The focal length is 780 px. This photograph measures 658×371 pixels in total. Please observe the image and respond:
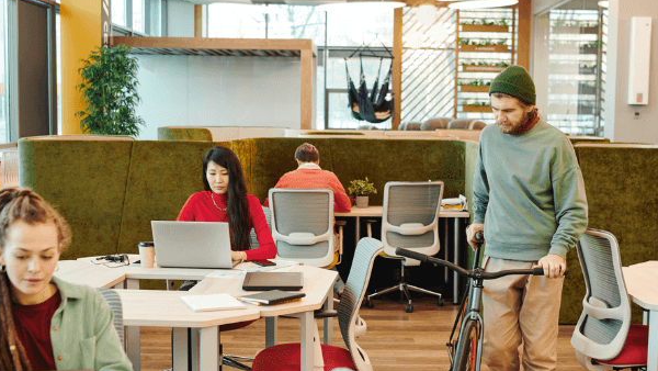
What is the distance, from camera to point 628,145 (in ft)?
18.4

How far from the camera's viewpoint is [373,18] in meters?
16.1

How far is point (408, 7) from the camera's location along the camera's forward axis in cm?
1567

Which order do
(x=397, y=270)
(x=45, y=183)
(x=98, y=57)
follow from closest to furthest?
(x=45, y=183) → (x=397, y=270) → (x=98, y=57)

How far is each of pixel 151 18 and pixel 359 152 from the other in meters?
10.7

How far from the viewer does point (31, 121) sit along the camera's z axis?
11370 mm

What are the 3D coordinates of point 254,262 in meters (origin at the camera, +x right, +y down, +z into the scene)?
(-0.38, 0.40, 4.02)

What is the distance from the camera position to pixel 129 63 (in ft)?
39.9

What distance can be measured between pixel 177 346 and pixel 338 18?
45.6 ft

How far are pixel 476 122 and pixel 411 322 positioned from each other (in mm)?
6643

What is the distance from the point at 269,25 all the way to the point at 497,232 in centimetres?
1419

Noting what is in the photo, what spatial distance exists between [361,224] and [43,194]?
2753 mm

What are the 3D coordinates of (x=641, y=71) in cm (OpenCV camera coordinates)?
(403, -147, 990)

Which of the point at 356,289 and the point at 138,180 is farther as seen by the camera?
the point at 138,180

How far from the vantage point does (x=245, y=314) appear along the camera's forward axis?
2.97 metres

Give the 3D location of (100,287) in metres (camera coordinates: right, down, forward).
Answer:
(-0.96, 0.43, 3.35)

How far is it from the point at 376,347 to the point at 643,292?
90.2 inches

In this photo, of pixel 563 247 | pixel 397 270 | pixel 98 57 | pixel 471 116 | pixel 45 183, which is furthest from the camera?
pixel 471 116

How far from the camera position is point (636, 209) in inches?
216

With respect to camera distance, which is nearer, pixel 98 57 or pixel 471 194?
pixel 471 194

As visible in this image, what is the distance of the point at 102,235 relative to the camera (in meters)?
5.89

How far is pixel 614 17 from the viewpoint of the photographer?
10098 mm

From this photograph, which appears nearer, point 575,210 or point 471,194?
point 575,210
